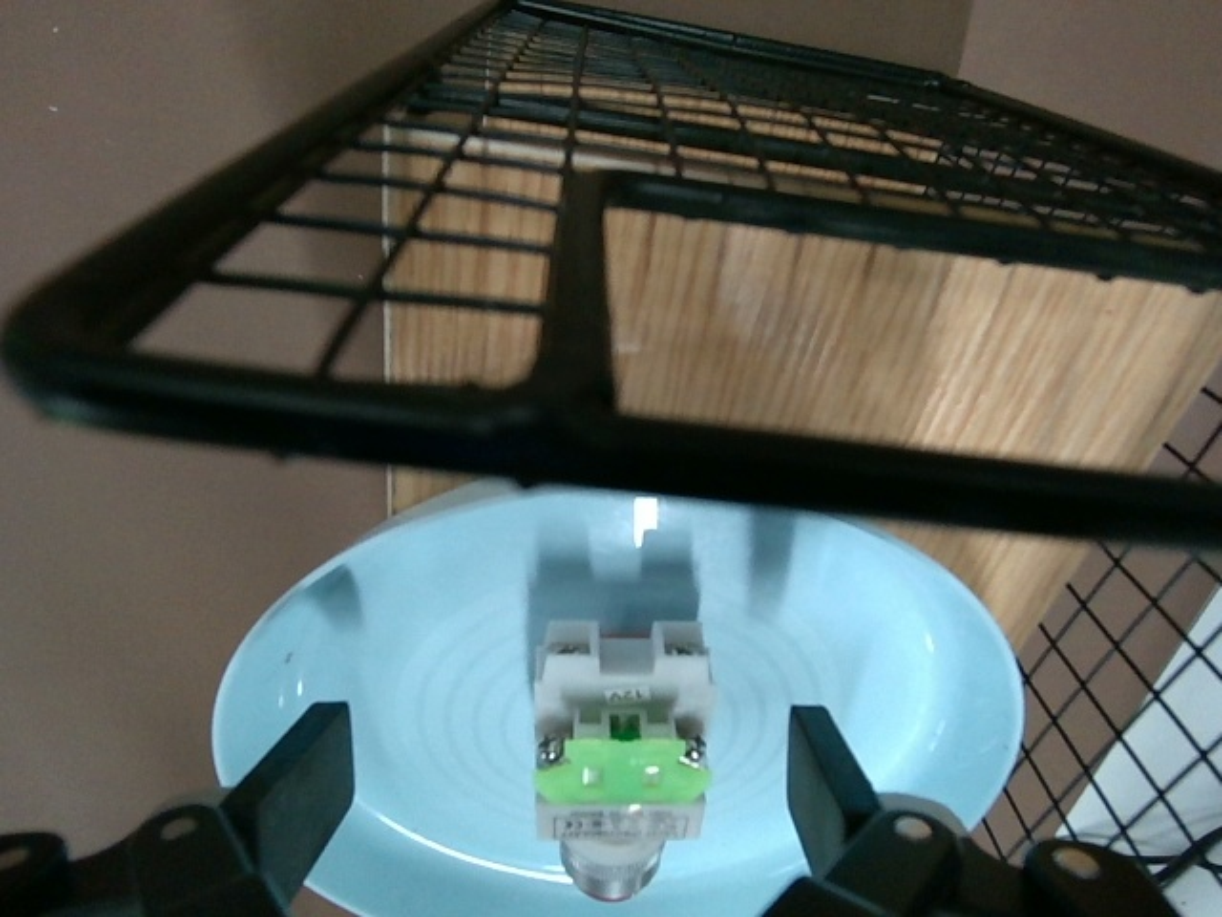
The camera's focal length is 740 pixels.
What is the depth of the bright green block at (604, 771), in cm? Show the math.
Real size ~ 3.6 cm
Endpoints: (535, 771), (709, 771)
Size in pixels = 709 - 535 = 174 px
Distance from the camera = focal length * real size / size in pixels = 740 * 3.6 / 174 = 15.3 cm
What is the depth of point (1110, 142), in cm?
16.8
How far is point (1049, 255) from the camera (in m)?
0.084
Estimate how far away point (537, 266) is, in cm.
12.3
